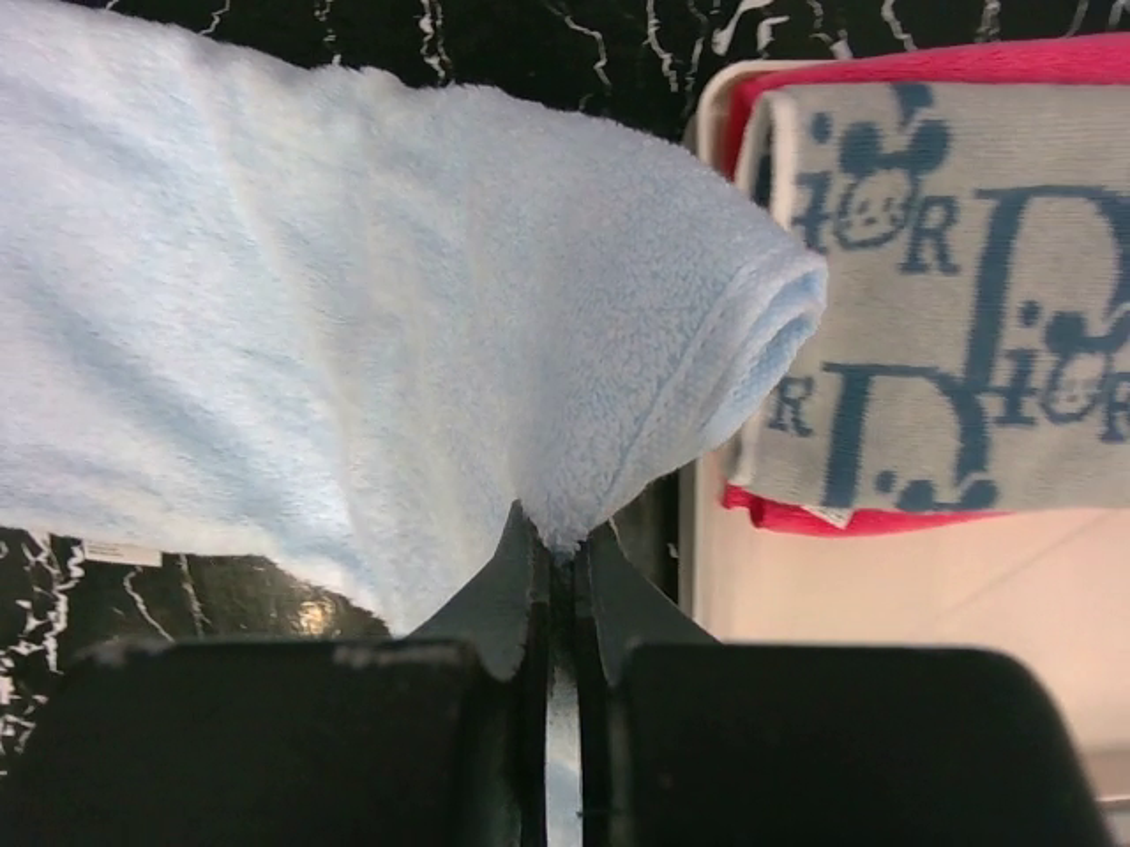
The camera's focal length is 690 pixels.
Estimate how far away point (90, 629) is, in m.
0.290
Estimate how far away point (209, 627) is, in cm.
29.4
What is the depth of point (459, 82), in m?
0.247
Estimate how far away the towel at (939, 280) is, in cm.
20.6
